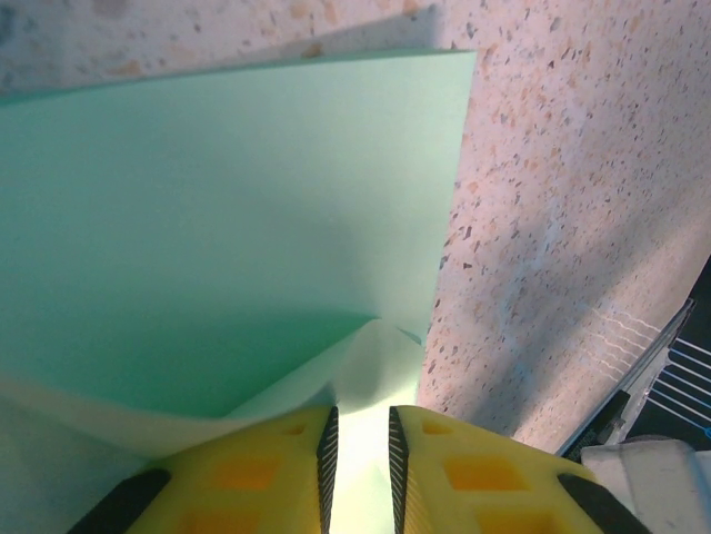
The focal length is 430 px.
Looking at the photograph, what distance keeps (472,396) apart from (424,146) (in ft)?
0.340

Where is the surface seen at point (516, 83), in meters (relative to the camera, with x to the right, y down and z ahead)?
(0.033, -0.038, 0.088)

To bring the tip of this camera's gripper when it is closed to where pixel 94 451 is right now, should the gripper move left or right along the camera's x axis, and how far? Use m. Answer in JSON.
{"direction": "left", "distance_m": 0.037}

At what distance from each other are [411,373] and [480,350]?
0.038m

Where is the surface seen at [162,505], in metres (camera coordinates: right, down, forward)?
(-0.025, 0.031, 0.055)

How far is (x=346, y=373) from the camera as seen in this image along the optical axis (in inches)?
3.46

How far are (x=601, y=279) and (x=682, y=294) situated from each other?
0.330 meters

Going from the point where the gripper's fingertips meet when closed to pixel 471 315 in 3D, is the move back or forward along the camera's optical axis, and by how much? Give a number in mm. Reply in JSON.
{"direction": "forward", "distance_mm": 28}

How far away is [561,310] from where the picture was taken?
6.97 inches

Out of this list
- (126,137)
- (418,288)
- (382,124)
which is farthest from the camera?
(418,288)

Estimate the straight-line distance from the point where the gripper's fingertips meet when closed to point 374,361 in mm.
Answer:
14

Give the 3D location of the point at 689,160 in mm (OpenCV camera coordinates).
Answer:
(170, -54, 217)

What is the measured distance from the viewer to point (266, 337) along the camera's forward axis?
0.070m

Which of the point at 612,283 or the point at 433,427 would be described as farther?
the point at 612,283

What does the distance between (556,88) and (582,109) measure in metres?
0.019

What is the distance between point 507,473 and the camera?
0.210ft

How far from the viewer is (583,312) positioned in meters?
0.202

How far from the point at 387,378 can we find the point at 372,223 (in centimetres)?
4.2

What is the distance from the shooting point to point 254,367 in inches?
2.80

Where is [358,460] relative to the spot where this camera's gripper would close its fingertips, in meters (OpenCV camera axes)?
(-0.001, 0.014, 0.016)

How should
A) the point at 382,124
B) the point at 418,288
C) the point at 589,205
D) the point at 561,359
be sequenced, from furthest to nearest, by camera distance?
the point at 561,359 > the point at 589,205 > the point at 418,288 > the point at 382,124

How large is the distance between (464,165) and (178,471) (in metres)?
0.075

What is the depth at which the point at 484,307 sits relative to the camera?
12.4cm

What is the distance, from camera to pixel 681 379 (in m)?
0.579

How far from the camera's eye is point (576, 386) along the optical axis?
0.267 m

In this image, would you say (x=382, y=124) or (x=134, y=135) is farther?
(x=382, y=124)

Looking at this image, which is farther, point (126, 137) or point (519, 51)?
point (519, 51)
